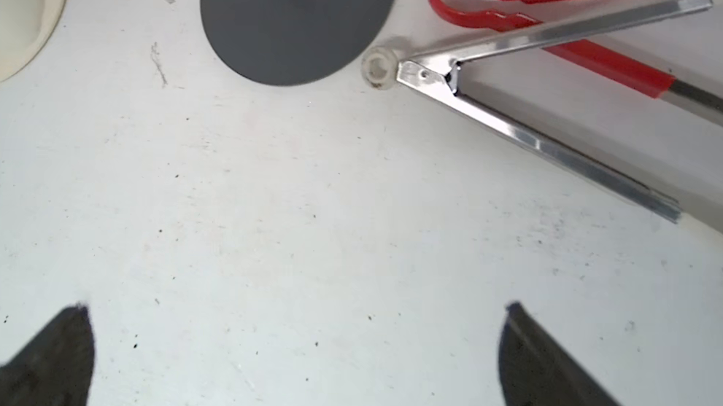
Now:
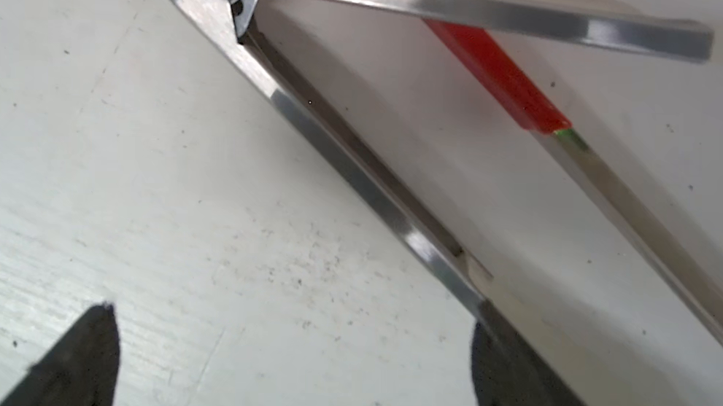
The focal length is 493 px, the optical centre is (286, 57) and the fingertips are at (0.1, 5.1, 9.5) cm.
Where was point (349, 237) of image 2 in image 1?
[564, 205]
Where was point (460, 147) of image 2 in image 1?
[621, 126]
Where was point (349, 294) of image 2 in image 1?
[579, 243]
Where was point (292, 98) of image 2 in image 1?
[496, 119]
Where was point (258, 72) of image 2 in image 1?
[470, 109]
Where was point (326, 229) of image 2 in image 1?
[546, 203]
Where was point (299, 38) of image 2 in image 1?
[490, 92]
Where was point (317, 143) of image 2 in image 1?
[521, 144]
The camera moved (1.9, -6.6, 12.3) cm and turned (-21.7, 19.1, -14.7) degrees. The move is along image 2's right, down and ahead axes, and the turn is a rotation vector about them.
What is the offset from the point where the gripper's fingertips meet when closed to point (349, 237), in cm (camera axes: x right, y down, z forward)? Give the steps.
Same point in image 1: (564, 205)
Lens distortion: small
With the camera's turn undone = (564, 205) rotated by (21.7, -19.1, 14.7) degrees = (351, 45)
Disparity in y = 45 - 237 = -192 px
Pixels from centre = 45 - 57 = -12 px
Depth = (focal length * move down - pixels from centre * move ahead) / disparity = (493 * (-6.6) - (-12) * 12.3) / (-192) = (-3253.8 - (-147.6)) / (-192) = -3106.2 / (-192) = 16.2 cm
Right of the camera ≈ 2.1 cm
Down from the camera ≈ 5.5 cm
Offset = (right, down, depth) - fingertips = (2.1, 5.5, 16.2) - (0.1, 5.1, 9.5) = (2.0, 0.4, 6.7) cm
Between the fingers? no
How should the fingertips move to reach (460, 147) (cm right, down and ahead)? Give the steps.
Same point in image 1: (621, 126)
Lens distortion: small
With the camera's turn undone = (621, 126) rotated by (21.7, -19.1, 14.7) degrees = (417, -7)
Disparity in y = -7 - 147 = -154 px
Pixels from centre = -7 - 57 = -64 px
Depth = (focal length * move down - pixels from centre * move ahead) / disparity = (493 * (-6.6) - (-64) * 12.3) / (-154) = (-3253.8 - (-787.2)) / (-154) = -2466.6 / (-154) = 16.0 cm
Right of the camera ≈ 5.7 cm
Down from the camera ≈ 2.7 cm
Offset = (right, down, depth) - fingertips = (5.7, 2.7, 16.0) - (0.1, 5.1, 9.5) = (5.6, -2.4, 6.5) cm
Between the fingers? no
